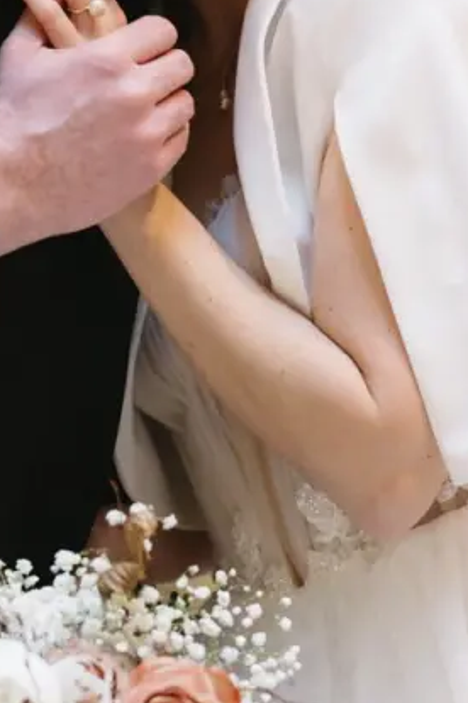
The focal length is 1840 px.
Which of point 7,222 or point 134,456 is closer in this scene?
point 7,222

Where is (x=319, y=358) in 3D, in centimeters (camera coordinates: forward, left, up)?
(135, -6, 0)

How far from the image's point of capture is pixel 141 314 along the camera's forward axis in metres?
1.58

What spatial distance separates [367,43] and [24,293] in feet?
1.05

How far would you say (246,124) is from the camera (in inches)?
55.6

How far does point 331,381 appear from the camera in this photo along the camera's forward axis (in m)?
1.35

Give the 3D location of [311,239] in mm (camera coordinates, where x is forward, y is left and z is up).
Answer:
(1409, -59, 86)

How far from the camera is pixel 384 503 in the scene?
1404mm

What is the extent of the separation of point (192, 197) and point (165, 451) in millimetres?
243

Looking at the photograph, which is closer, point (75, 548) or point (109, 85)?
point (109, 85)

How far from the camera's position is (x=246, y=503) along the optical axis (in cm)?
156

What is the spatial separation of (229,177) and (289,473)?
0.82 ft

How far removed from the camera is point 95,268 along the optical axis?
4.63 feet

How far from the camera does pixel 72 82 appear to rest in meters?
1.25

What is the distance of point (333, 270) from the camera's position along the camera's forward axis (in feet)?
4.51

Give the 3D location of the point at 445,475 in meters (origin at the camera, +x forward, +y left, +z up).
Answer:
(1.44, -0.16, -0.10)

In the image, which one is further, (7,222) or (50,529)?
(50,529)

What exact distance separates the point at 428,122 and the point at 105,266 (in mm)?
272

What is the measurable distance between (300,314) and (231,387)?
8cm

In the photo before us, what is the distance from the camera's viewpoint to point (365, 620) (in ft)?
4.96

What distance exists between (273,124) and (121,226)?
166 mm
